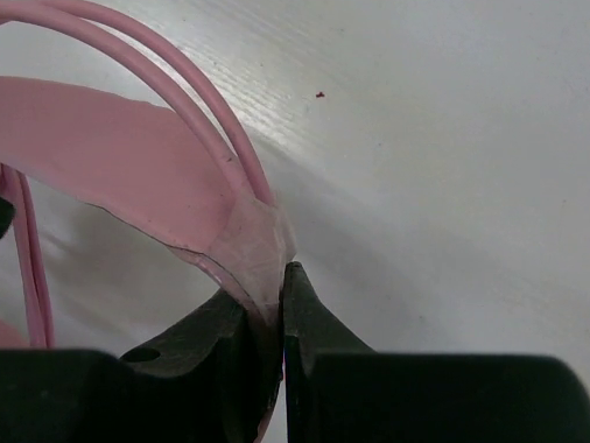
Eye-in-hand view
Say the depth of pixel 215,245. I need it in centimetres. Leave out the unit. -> 10.4
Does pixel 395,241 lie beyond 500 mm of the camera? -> Nope
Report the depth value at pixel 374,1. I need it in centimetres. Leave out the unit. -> 26.3
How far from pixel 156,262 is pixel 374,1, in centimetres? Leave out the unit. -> 20.4
